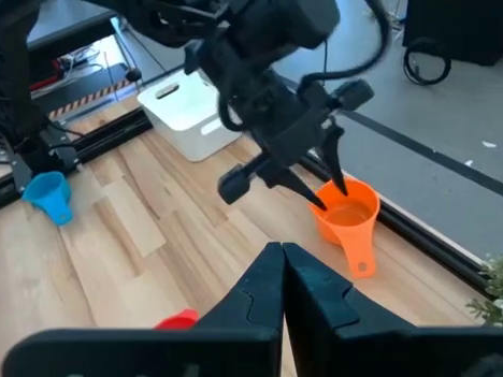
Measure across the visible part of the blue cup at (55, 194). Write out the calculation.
Physical size ~ 6.5 cm
Opposite edges: (43, 210), (66, 180)
Size in pixels = sqrt((66 - 43)**2 + (210 - 180)**2) = 38 px
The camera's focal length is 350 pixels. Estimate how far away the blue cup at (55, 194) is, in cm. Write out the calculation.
Depth = focal length * physical size / size in pixels = 350 * 6.5 / 38 = 59.9 cm
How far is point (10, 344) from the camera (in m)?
0.46
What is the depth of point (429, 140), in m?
1.78
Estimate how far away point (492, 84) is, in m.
2.00
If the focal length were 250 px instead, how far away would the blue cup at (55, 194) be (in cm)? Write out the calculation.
Depth = focal length * physical size / size in pixels = 250 * 6.5 / 38 = 42.8 cm
